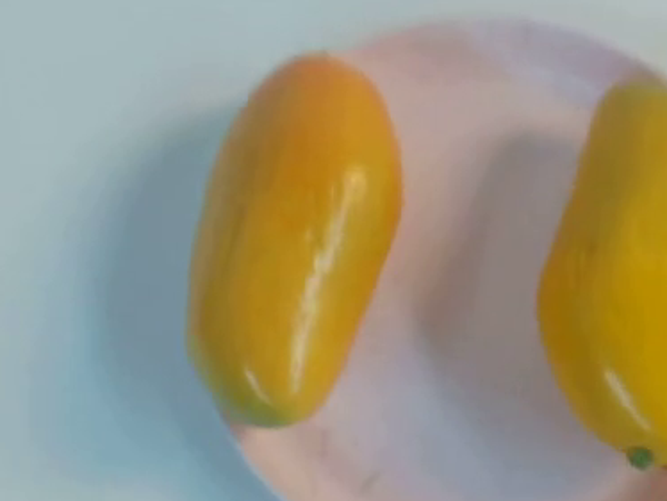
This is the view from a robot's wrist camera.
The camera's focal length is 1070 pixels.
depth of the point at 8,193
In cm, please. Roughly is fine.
39 cm.
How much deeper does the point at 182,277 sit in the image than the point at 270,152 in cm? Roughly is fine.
5 cm.
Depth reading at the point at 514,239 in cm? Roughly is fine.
36 cm.
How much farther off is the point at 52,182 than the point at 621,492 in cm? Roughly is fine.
7 cm.
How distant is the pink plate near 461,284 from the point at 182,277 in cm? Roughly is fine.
10 cm.
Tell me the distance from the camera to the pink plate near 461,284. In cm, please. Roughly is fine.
35 cm.
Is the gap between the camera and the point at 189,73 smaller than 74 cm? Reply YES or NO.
YES.
